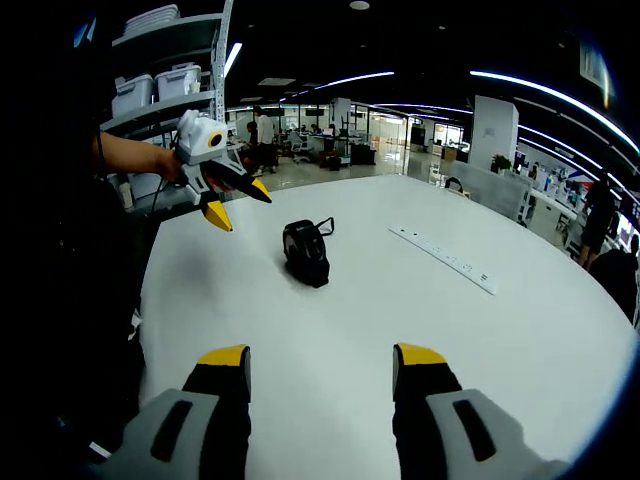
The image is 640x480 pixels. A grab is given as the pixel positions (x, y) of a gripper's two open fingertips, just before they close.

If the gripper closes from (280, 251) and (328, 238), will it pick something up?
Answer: Yes

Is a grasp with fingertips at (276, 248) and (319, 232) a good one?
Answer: Yes

